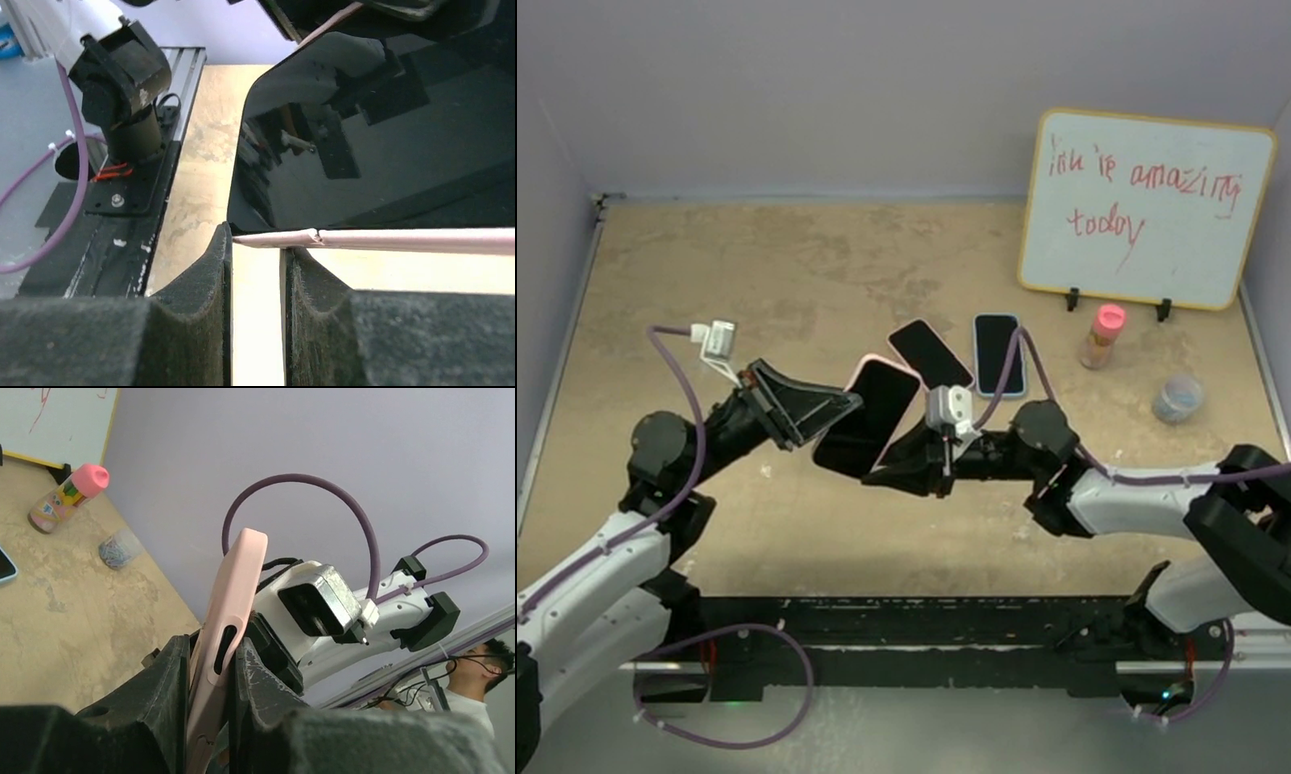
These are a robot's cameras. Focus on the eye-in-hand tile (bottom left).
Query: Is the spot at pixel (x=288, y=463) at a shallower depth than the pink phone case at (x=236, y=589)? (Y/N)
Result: N.
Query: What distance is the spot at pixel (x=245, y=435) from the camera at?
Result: 72.3 cm.
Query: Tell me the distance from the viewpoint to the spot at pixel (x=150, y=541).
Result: 79.7 cm.
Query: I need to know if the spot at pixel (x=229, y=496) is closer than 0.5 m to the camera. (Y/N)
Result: N.
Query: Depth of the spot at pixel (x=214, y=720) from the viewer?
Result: 12.1 cm.
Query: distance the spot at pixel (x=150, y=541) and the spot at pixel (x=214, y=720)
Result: 73.1 cm.
